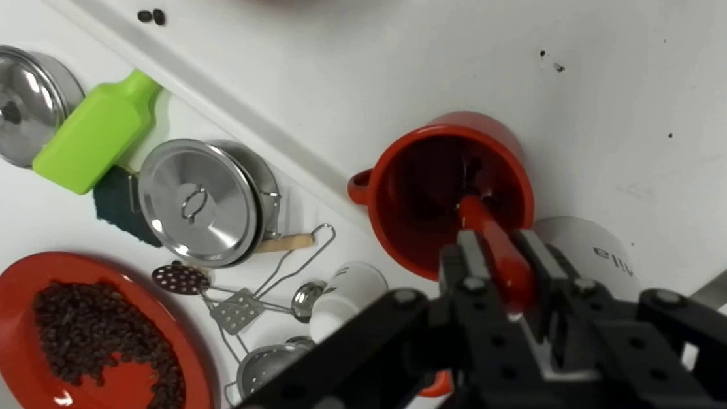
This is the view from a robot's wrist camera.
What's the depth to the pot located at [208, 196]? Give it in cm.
33.0
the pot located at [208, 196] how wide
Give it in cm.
9.8
